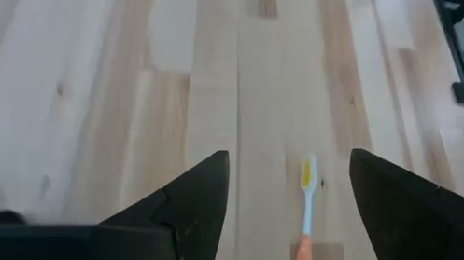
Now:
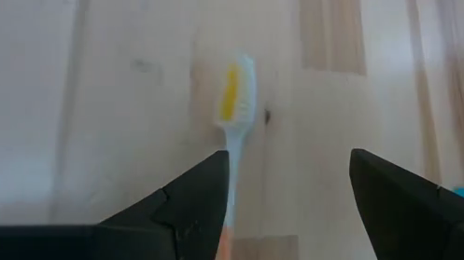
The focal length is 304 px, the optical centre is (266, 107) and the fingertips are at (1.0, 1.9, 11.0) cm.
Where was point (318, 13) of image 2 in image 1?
[344, 126]
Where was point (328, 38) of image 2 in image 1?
[350, 139]
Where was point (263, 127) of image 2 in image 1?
[321, 188]
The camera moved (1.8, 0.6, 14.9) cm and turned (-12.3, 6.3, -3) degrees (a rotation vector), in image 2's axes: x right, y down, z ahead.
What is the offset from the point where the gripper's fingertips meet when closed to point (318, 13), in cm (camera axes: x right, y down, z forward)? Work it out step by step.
Same point in image 1: (344, 126)
Lens distortion: small
With the camera's turn undone = (344, 126) rotated by (12.3, -6.3, 3) degrees = (310, 64)
Disparity in y = 64 - 13 = 51 px
Pixels from centre = 64 - 107 = -43 px
Depth = (focal length * move down - pixels from centre * move ahead) / disparity = (304 * 0.6 - (-43) * 14.9) / 51 = (182.4 - (-640.7)) / 51 = 823.1 / 51 = 16.1 cm
Right of the camera = (x - centre x) * depth / focal length = (318 - 266) * 16.1 / 304 = 2.8 cm
Down from the camera = (y - centre y) * depth / focal length = (13 - 107) * 16.1 / 304 = -5.0 cm
Offset = (right, down, depth) - fingertips = (2.8, -5.0, 16.1) - (1.0, 1.9, 11.0) = (1.8, -6.9, 5.1) cm
Would closing now pinch that exact spot? no
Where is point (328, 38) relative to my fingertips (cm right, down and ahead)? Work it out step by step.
Same point in image 1: (350, 139)
Lens distortion: small
With the camera's turn undone = (350, 139) rotated by (12.3, -6.3, 3) degrees = (315, 77)
Disparity in y = 77 - 38 = 39 px
Pixels from centre = 77 - 107 = -30 px
Depth = (focal length * move down - pixels from centre * move ahead) / disparity = (304 * 0.6 - (-30) * 14.9) / 39 = (182.4 - (-447)) / 39 = 629.4 / 39 = 16.1 cm
Right of the camera = (x - centre x) * depth / focal length = (328 - 266) * 16.1 / 304 = 3.3 cm
Down from the camera = (y - centre y) * depth / focal length = (38 - 107) * 16.1 / 304 = -3.7 cm
Offset = (right, down, depth) - fingertips = (3.3, -3.7, 16.1) - (1.0, 1.9, 11.0) = (2.3, -5.6, 5.1) cm
Would closing now pinch that exact spot? no
